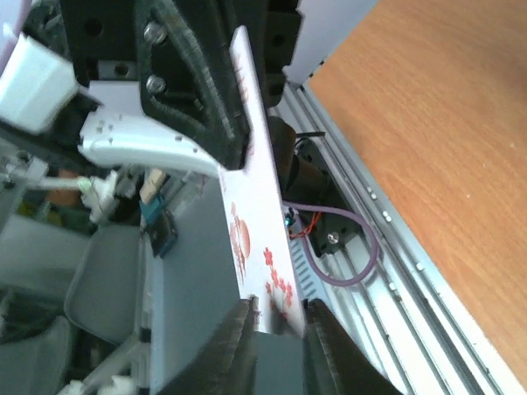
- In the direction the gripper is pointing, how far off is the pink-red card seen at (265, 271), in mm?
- About 8 millimeters.
